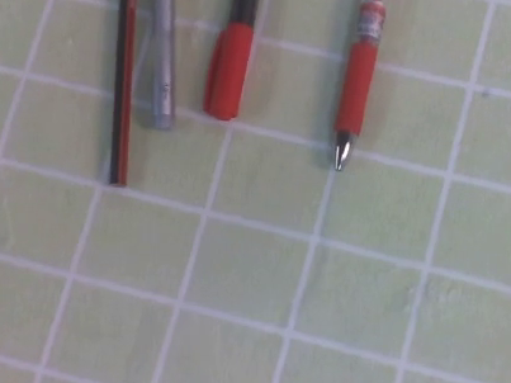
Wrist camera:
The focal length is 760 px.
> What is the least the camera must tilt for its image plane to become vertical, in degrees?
74 degrees
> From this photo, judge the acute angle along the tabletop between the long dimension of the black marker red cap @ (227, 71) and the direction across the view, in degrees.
78 degrees
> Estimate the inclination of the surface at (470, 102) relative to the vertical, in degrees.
90 degrees
